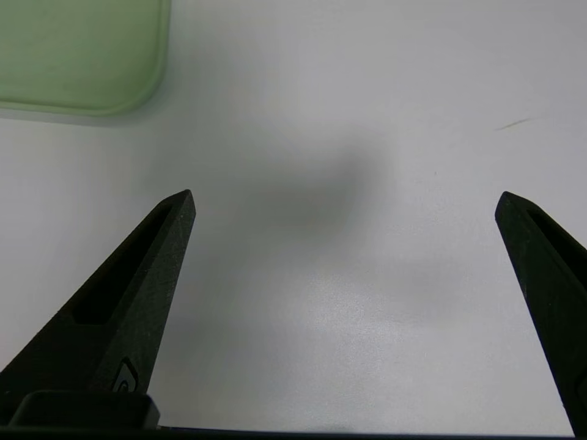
The image puts point (366, 399) at a depth of 0.227 meters.
From the lens, point (534, 96) is about 0.223 meters away.
Along the camera's viewing axis, point (196, 286) is 0.225 meters out.
Point (92, 76) appears at a camera distance of 0.221 meters.
The camera sees point (155, 186) at a depth of 0.224 meters.
